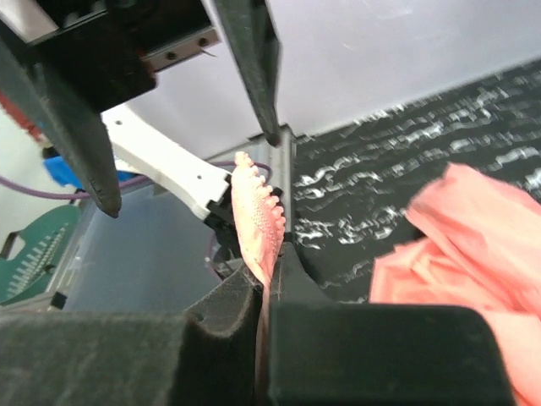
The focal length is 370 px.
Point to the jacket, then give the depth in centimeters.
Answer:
(516, 262), 31.9 centimeters

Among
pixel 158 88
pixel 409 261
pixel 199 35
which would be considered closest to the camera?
pixel 199 35

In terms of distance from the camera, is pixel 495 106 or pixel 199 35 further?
pixel 495 106

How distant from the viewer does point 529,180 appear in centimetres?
46.7

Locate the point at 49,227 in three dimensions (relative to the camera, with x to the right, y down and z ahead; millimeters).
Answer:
(-749, 82, 1282)

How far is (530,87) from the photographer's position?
56.7 centimetres

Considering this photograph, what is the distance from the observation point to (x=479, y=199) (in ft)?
1.25

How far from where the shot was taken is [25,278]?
1.25m

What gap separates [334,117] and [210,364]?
744 mm

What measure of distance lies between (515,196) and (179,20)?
0.37 m

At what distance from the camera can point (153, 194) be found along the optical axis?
878 mm

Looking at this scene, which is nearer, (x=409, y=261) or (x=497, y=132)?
(x=409, y=261)

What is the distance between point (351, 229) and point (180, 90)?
44.8cm

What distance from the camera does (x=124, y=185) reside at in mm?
949

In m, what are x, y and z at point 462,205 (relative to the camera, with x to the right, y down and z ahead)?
(0.212, 0.003, 0.389)

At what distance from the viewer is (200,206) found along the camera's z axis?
0.48 meters

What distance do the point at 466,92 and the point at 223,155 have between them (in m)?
0.51

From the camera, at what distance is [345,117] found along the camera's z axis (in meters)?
0.74
